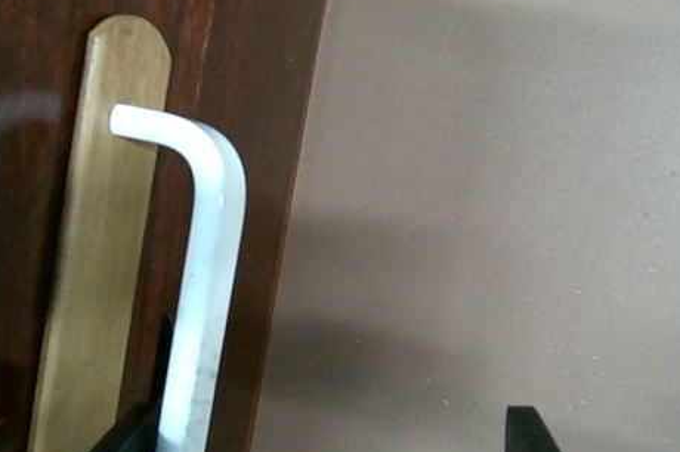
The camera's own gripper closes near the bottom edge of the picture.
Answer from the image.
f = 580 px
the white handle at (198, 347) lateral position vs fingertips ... 3 centimeters left
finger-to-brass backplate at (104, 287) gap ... 8 centimeters
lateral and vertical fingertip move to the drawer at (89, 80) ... 6 centimeters left, 10 centimeters up
